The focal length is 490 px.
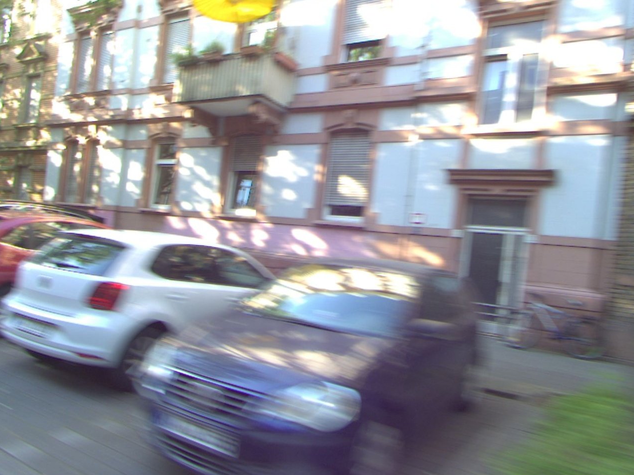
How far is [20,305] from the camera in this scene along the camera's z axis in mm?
4761

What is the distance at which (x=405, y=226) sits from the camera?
10687mm

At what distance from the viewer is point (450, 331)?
4.10 meters

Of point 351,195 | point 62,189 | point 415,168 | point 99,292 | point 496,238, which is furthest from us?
point 62,189

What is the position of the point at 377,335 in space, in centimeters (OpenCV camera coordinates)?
(43, 66, 338)

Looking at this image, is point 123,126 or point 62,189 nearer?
point 123,126

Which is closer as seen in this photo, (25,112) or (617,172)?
(617,172)

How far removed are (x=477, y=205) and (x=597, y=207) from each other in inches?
87.6

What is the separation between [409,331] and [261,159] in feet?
33.9

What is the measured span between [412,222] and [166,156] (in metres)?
10.6

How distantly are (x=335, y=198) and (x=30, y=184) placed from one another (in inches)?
534

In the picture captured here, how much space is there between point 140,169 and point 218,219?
3.85 meters

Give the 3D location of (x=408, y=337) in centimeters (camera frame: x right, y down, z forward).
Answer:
(65, 68, 341)

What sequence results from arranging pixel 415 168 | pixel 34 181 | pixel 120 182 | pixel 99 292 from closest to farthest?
pixel 99 292, pixel 415 168, pixel 120 182, pixel 34 181

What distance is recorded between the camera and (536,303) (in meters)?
8.58

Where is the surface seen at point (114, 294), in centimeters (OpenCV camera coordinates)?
(-179, 49, 442)

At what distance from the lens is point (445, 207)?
1019 centimetres

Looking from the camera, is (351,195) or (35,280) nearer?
(35,280)

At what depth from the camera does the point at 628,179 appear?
859cm

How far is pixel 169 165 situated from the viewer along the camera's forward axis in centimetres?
1793

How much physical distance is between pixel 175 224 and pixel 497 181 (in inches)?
368

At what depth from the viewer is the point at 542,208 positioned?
30.0ft

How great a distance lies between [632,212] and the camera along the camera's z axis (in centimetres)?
839
